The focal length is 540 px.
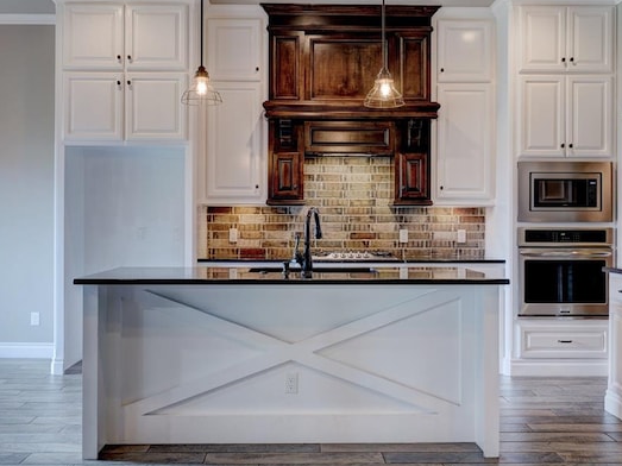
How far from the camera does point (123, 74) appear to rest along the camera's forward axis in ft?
14.7

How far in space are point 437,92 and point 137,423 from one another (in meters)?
3.64

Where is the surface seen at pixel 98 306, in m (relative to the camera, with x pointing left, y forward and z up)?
(1.09, 2.76, -0.38)

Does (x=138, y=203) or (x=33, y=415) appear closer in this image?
(x=33, y=415)

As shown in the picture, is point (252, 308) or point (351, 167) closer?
point (252, 308)

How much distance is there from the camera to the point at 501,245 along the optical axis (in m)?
4.75

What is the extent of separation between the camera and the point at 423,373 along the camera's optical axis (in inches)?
116

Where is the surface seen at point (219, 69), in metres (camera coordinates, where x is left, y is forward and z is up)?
(0.81, 4.76, 1.44)

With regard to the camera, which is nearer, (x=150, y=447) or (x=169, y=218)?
(x=150, y=447)

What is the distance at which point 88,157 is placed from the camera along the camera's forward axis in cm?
486

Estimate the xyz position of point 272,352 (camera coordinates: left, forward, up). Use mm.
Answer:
(205, 2901, -642)

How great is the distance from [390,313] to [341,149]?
223 cm

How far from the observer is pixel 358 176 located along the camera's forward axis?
5170mm

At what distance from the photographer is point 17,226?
4.93m

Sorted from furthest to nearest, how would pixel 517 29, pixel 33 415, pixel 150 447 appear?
pixel 517 29 → pixel 33 415 → pixel 150 447

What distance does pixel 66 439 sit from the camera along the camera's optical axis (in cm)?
305

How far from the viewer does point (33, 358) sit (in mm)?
4904

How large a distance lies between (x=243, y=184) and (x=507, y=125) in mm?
2335

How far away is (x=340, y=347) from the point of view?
9.64 ft

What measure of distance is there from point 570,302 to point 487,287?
219 cm

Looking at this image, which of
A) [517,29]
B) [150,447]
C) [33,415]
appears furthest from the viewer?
[517,29]

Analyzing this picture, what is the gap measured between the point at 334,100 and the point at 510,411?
2.85m

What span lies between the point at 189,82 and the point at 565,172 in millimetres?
3270
